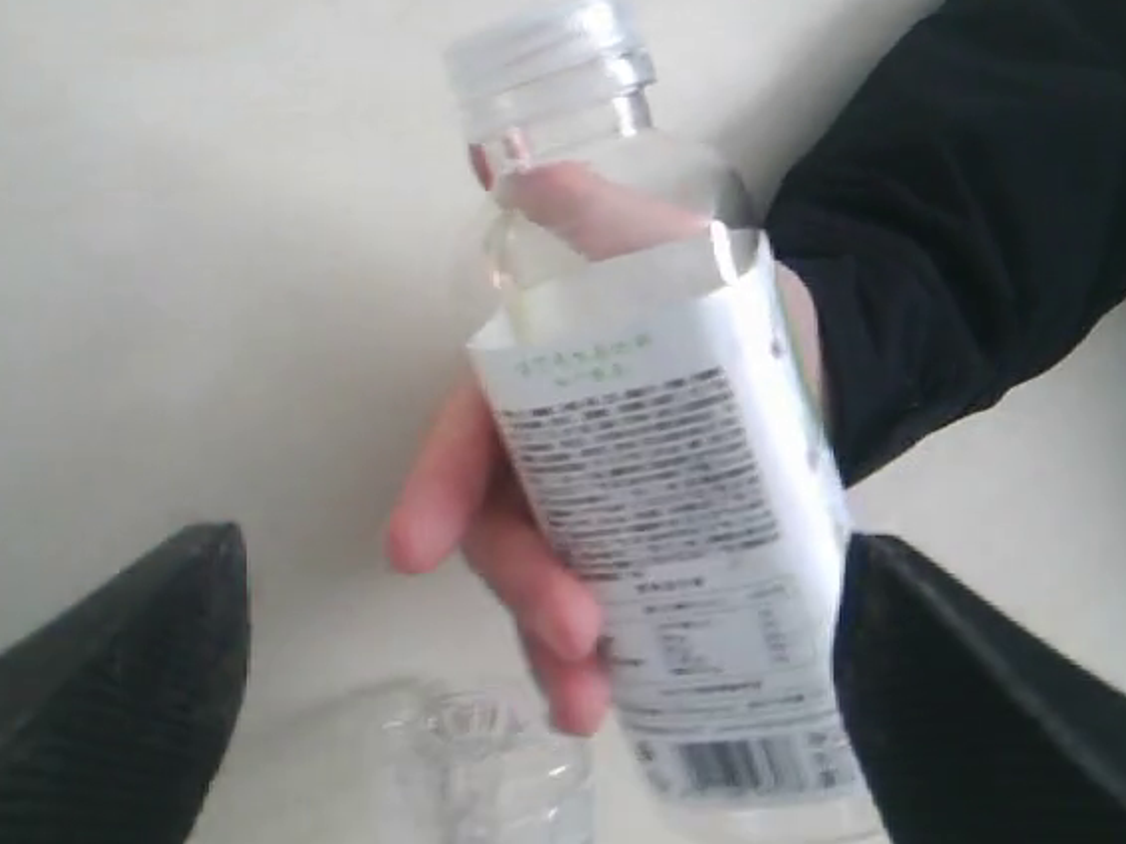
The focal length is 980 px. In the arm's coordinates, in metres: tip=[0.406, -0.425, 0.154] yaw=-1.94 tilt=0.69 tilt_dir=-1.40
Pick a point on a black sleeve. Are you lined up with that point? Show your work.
Black sleeve: at (989, 198)
Going straight down, the gripper lands at: (165, 438)
Offset right in the picture ≈ 0.242 m
Offset up in the picture ≈ 0.074 m
Picture right, in the arm's axes = (cos(yaw), sin(yaw)) = (cos(-1.94), sin(-1.94)) = (-0.361, -0.933)
Picture up, in the arm's axes = (-sin(yaw), cos(yaw)) = (0.933, -0.361)
Move = offset right × picture right + offset up × picture up = 0.242 × (-0.361, -0.933) + 0.074 × (0.933, -0.361) = (-0.018, -0.253) m
New position = tip + move = (0.406, -0.425) + (-0.018, -0.253) = (0.388, -0.678) m
Length of the move = √((-0.018)² + (-0.253)²) = 0.254 m
Lined up (within 0.02 m)? 0.254 ≥ 0.02, so no
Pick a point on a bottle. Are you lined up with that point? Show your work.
Bottle: at (635, 361)
Going straight down, the gripper lands at: (165, 438)
Offset right in the picture ≈ 0.039 m
Offset up in the picture ≈ 0.027 m
Picture right, in the arm's axes = (cos(yaw), sin(yaw)) = (cos(-1.94), sin(-1.94)) = (-0.361, -0.933)
Picture up, in the arm's axes = (-sin(yaw), cos(yaw)) = (0.933, -0.361)
Move = offset right × picture right + offset up × picture up = 0.039 × (-0.361, -0.933) + 0.027 × (0.933, -0.361) = (0.011, -0.046) m
New position = tip + move = (0.406, -0.425) + (0.011, -0.046) = (0.417, -0.471) m
Length of the move = √(0.011² + (-0.046)²) = 0.047 m
Lined up (within 0.02 m)? 0.047 ≥ 0.02, so no
